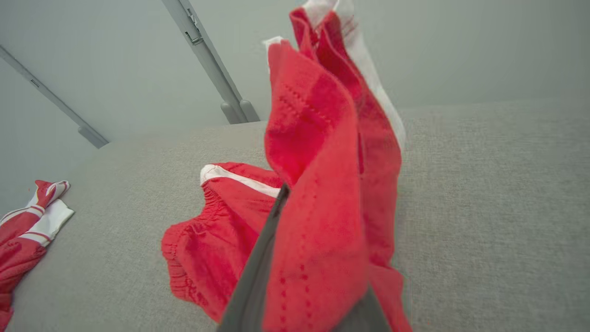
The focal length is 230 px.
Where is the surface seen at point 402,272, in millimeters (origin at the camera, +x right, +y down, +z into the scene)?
(70, 70, 149)

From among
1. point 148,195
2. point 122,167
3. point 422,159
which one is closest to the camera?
point 422,159

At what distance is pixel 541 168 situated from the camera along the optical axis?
0.167 metres

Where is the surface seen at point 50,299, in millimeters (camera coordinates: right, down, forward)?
(-270, 147, 232)

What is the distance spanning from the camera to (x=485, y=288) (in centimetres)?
13.0

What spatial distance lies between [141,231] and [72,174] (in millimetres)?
359

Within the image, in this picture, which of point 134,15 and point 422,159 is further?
point 134,15

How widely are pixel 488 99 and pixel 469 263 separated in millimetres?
457

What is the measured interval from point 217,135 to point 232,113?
14.96 inches

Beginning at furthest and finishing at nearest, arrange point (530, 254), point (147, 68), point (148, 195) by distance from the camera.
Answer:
point (147, 68), point (148, 195), point (530, 254)

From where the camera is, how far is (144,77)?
0.703m

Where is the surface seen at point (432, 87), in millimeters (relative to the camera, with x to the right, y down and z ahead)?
(282, -161, 468)

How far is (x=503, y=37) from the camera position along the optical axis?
1.196ft

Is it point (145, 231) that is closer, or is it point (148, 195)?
point (145, 231)

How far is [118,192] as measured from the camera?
322 millimetres

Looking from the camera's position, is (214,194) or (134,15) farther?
(134,15)

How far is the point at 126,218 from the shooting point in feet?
0.901

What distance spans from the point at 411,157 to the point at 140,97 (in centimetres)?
89.6

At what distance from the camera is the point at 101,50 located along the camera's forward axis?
66.1 cm

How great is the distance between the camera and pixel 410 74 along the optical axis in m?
0.464

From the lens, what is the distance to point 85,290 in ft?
0.728

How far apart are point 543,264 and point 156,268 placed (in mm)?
291

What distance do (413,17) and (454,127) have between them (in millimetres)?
279
